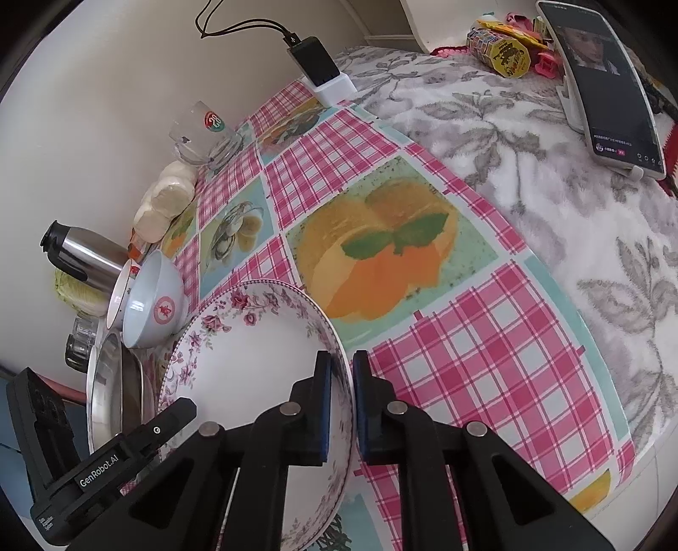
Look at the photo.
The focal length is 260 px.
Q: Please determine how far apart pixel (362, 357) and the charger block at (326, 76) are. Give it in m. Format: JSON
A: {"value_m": 0.333}
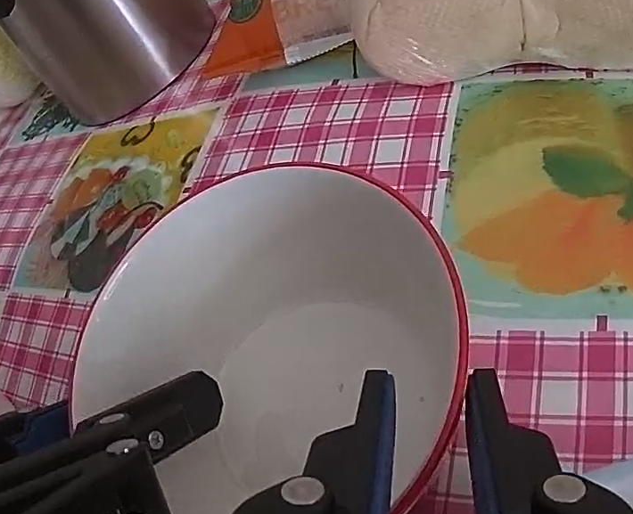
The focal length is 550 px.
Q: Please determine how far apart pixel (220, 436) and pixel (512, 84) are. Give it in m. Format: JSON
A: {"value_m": 0.187}
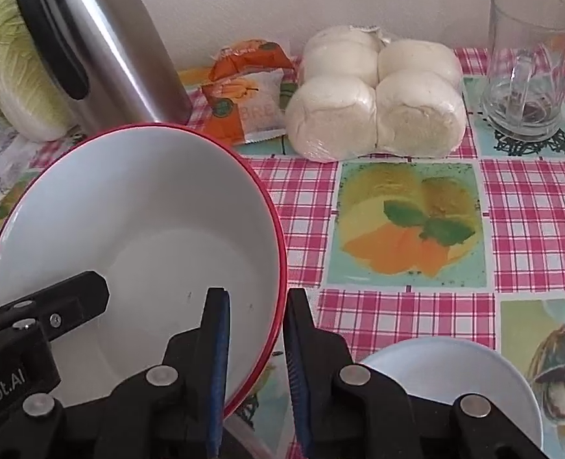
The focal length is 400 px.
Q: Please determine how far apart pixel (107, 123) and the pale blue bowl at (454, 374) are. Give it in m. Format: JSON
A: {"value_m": 0.383}
